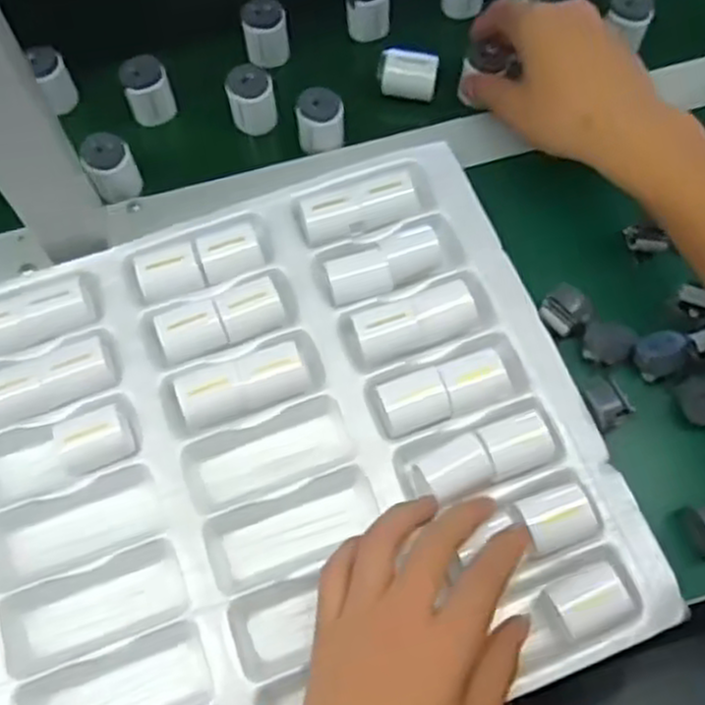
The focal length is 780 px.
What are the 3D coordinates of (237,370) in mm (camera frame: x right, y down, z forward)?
(-65, 10, 439)

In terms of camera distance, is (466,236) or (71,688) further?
(466,236)

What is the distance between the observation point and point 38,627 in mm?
414

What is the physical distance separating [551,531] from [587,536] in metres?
0.020

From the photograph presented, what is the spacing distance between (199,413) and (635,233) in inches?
11.23

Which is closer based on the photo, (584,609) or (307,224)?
(584,609)

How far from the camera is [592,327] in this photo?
0.459 metres

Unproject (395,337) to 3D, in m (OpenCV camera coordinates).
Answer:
(0.025, -0.008, 0.449)

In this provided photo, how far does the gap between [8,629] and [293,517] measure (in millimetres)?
157

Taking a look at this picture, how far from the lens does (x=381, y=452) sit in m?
0.428

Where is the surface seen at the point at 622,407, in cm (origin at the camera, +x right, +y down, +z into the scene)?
(15.0, 3.1, 43.5)

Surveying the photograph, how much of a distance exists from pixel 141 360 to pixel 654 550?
29.9 cm

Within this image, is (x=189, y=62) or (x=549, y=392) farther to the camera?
(x=189, y=62)

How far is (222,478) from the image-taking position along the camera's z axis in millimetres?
449

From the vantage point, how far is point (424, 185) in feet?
1.636

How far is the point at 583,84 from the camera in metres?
0.435

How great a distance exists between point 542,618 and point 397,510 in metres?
0.102

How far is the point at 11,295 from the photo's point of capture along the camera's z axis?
1.522ft

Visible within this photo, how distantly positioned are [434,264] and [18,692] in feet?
1.042

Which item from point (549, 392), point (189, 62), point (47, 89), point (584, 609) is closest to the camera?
point (584, 609)

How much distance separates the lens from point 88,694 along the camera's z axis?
407 millimetres

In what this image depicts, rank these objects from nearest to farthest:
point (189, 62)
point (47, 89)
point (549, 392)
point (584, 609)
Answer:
point (584, 609) < point (549, 392) < point (47, 89) < point (189, 62)

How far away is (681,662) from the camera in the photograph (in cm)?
53.5
